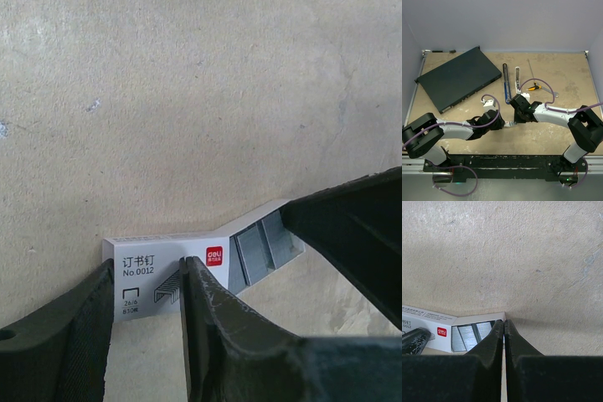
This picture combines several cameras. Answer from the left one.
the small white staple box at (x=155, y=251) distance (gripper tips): 8 millimetres
